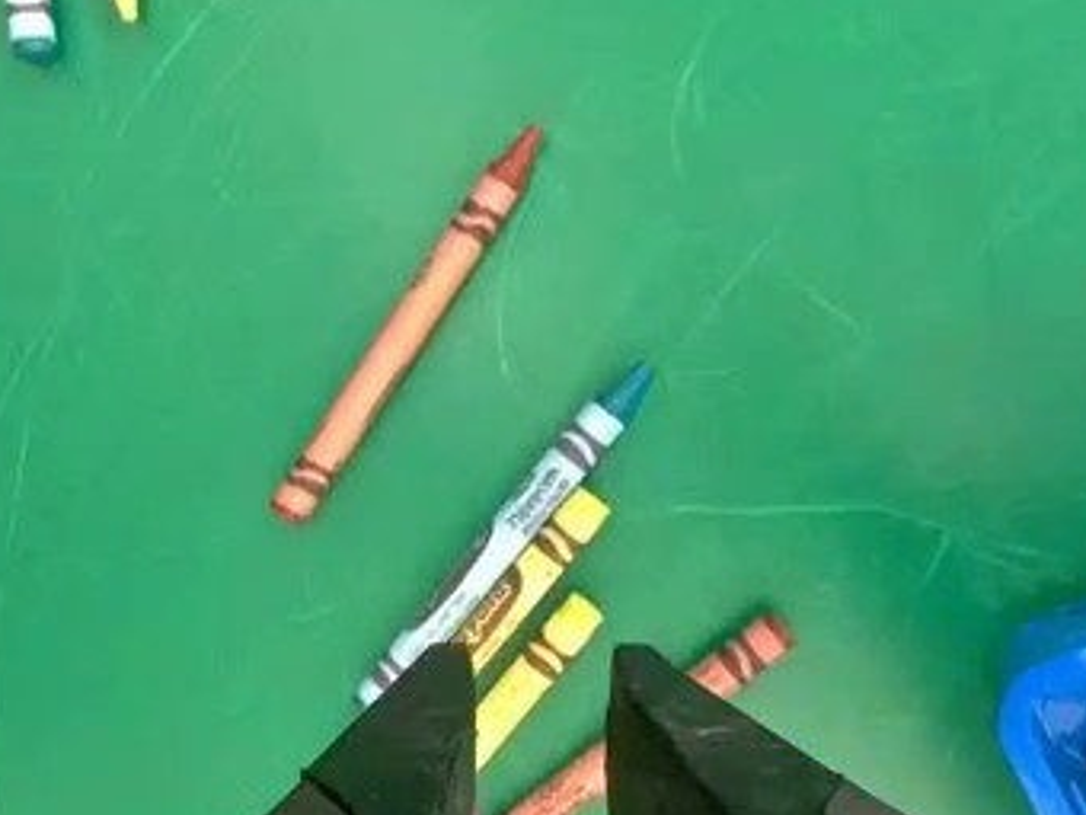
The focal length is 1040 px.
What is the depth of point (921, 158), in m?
0.188
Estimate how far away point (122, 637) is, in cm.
23.0
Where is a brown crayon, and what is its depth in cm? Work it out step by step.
Location: (499, 193)
Edges: (285, 515), (537, 130)
Apparent span = √((537 - 285)² + (515 - 130)²) = 460 px
True span ≈ 9.0 cm
Distance from the camera = focal length × true span / apparent span = 1040 × 9.0 / 460 = 20.3 cm
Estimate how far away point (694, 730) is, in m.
0.084
